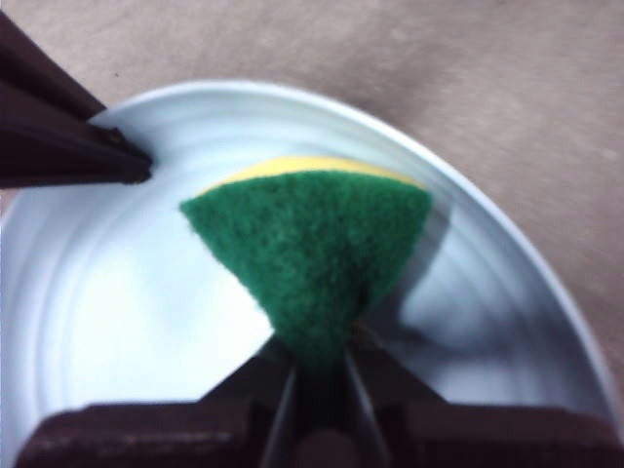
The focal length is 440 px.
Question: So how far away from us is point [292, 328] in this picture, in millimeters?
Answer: 107 millimeters

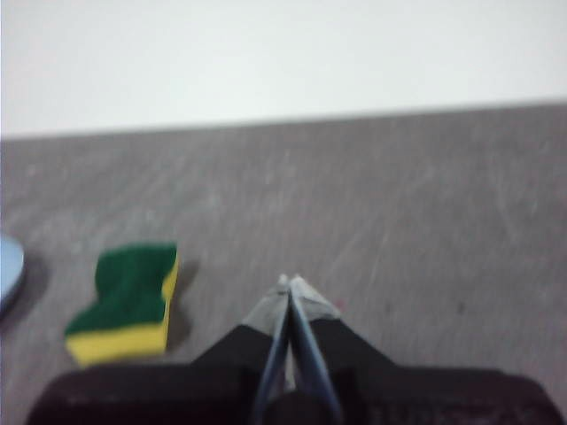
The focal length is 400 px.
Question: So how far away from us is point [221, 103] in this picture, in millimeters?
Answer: 781 millimeters

